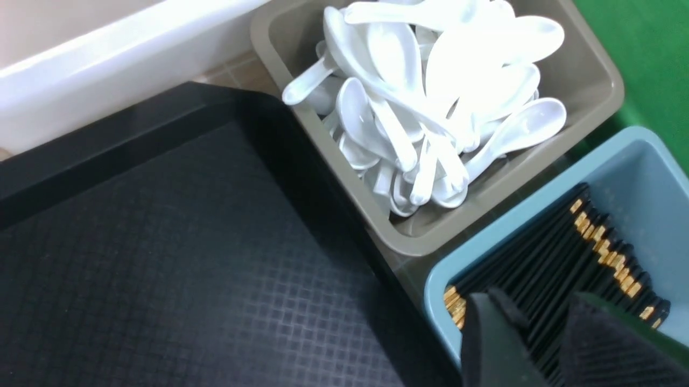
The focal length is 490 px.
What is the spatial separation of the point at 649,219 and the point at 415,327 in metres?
0.278

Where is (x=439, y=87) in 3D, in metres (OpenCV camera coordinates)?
(0.073, -0.099, 0.418)

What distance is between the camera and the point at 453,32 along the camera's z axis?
42.3 cm

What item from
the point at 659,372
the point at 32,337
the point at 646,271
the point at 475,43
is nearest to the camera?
the point at 659,372

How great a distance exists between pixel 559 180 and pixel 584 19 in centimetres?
17.8

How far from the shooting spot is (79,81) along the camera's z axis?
0.288 metres

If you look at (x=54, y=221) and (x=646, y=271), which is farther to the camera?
(x=646, y=271)

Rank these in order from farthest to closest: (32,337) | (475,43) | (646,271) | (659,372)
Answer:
(646,271), (475,43), (32,337), (659,372)

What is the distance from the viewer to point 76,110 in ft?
1.182

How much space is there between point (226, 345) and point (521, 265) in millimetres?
291

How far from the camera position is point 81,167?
374 millimetres

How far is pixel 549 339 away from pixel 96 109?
45.5 cm

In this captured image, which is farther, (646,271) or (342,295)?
(646,271)

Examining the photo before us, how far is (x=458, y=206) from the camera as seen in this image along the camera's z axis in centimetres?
40.4

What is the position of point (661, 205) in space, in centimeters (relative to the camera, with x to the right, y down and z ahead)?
(30.9, 0.3, 49.4)

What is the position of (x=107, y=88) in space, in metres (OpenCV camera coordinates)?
(-0.179, -0.083, 0.356)

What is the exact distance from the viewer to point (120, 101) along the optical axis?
0.394 m

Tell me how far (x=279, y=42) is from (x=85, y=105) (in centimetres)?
15.5

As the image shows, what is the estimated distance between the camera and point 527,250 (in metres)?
0.499

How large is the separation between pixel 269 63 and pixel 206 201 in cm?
13.2

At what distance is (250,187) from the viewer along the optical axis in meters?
0.434

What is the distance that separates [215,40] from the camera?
38.7 centimetres
